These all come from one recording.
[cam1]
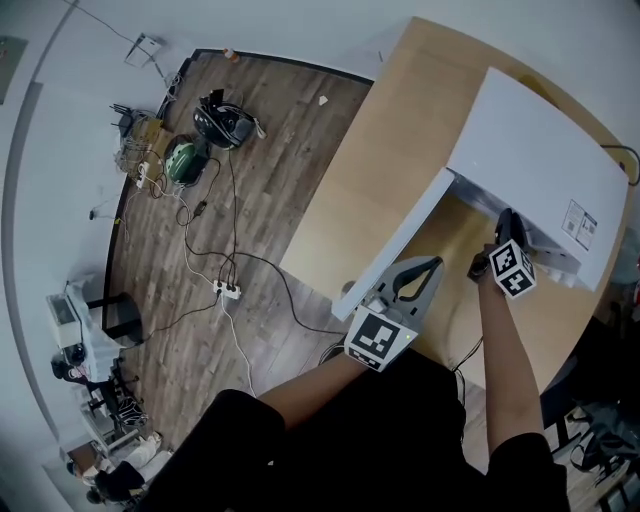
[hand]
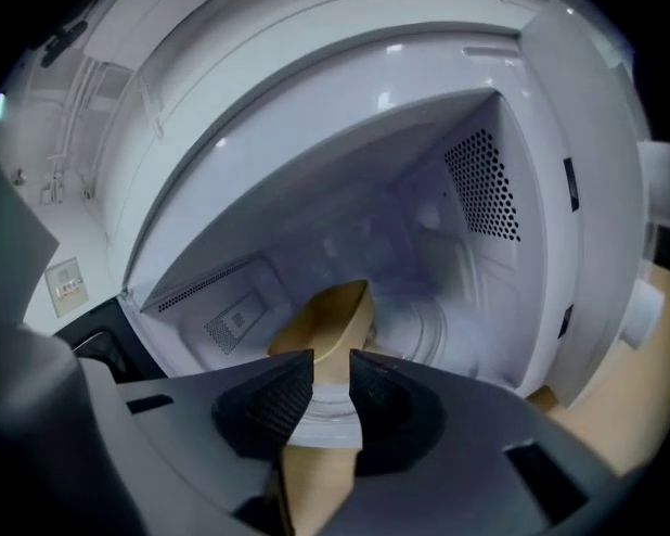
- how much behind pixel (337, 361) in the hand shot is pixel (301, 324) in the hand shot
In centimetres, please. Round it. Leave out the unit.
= 9
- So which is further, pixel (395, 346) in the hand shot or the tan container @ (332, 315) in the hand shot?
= tan container @ (332, 315) in the hand shot
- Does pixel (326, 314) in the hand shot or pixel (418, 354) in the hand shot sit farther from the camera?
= pixel (326, 314) in the hand shot
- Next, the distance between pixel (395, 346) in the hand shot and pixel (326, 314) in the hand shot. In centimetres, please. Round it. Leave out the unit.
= 13
